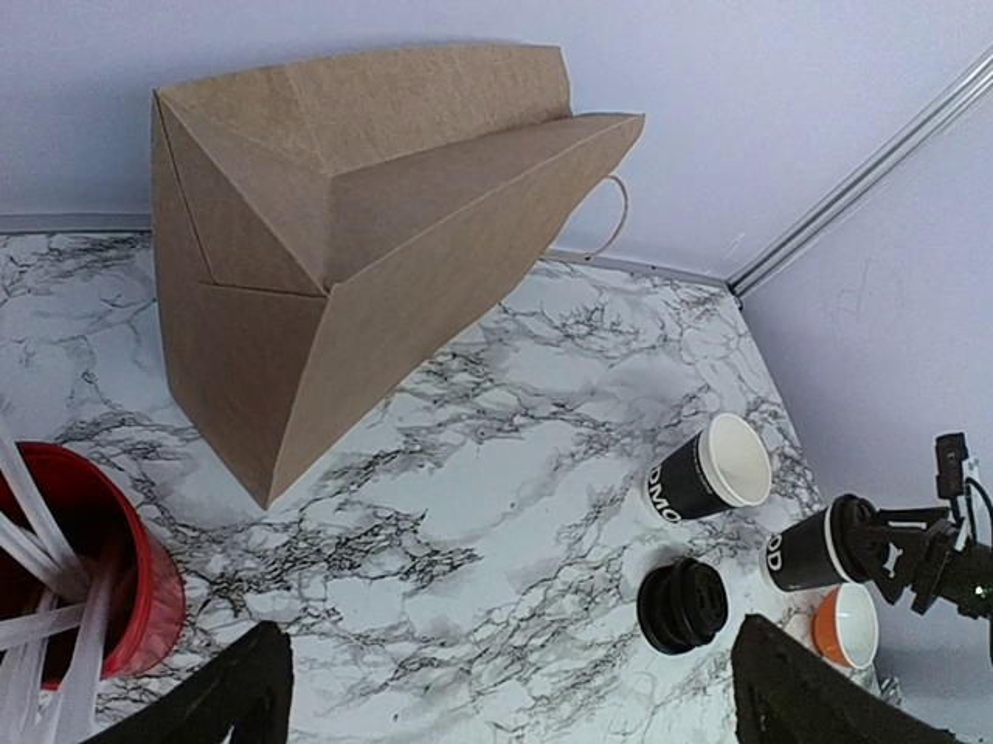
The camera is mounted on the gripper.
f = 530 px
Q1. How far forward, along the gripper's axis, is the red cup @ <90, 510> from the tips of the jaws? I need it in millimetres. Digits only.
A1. 114

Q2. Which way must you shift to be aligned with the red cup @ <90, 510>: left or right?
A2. left

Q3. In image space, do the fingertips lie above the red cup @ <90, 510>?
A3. no

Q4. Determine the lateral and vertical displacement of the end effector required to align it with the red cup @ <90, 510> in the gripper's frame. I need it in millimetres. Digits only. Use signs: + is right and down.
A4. -238, 74

